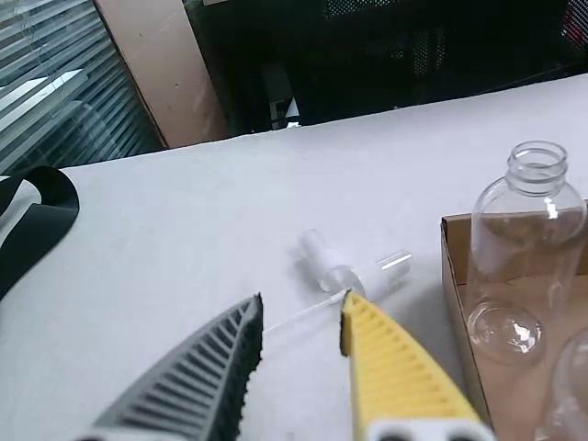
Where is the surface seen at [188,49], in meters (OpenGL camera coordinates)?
(-0.323, 0.527, -1.273)

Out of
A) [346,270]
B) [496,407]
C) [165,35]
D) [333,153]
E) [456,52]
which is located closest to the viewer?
[496,407]

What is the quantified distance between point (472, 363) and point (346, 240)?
14.9 centimetres

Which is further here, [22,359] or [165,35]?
[165,35]

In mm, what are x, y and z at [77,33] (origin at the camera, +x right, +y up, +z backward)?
(-513, 445, -984)

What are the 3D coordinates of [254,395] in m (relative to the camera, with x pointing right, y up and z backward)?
(-0.023, -0.100, -0.239)

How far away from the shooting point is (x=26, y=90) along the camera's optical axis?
82.1 centimetres

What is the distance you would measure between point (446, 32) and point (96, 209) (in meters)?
0.467

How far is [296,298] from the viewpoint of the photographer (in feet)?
0.939

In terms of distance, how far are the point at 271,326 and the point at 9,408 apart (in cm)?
17.8

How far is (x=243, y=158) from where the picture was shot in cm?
45.2

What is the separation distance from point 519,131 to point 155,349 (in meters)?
0.352

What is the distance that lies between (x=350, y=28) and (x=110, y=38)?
2.466 ft

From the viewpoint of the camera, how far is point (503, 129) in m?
0.384

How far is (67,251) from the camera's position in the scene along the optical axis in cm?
39.0

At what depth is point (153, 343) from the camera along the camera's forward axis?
0.932 ft

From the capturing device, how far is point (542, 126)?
37.2 centimetres

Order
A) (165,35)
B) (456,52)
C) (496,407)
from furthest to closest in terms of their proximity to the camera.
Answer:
(165,35)
(456,52)
(496,407)

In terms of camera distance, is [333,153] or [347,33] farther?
[347,33]

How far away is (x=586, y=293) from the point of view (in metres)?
0.241

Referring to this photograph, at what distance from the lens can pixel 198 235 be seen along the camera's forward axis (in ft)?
1.197

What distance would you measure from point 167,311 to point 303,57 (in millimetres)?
446
